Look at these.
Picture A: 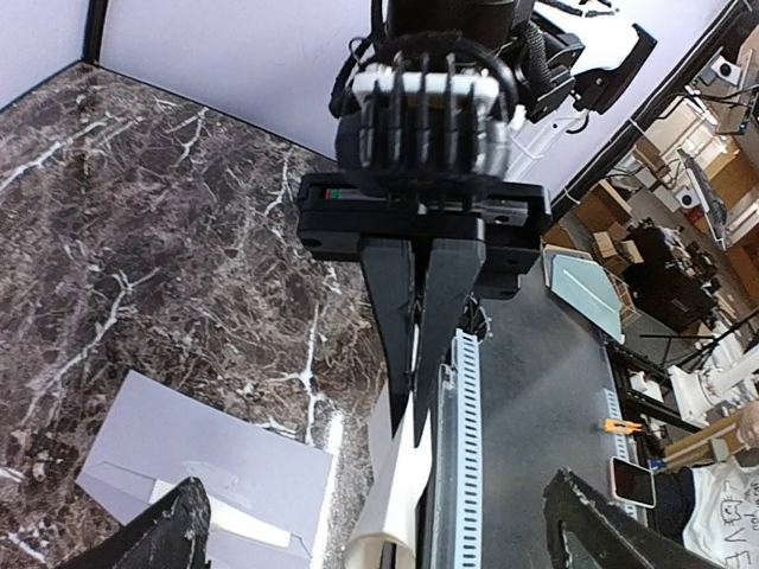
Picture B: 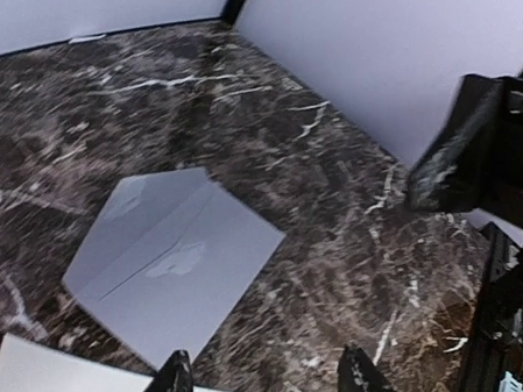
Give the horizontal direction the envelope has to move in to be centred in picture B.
Right
